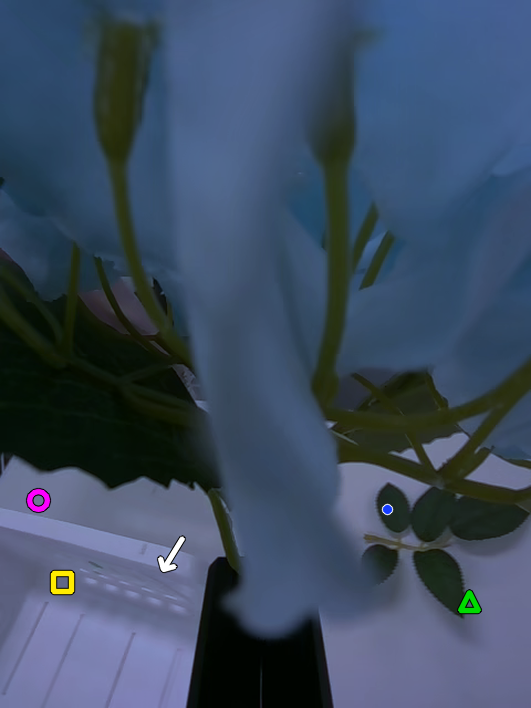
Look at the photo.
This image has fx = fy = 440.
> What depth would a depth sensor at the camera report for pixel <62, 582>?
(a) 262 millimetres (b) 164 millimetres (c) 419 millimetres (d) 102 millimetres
c
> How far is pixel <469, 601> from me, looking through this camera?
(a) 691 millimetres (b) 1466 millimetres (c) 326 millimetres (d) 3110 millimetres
c
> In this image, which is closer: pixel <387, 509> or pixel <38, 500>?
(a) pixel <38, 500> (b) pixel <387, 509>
b
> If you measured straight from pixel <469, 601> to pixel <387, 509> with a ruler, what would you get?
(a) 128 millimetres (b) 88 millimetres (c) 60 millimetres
b
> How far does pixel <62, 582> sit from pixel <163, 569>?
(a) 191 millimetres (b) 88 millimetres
a
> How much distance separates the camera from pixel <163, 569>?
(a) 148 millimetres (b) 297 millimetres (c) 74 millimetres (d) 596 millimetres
b
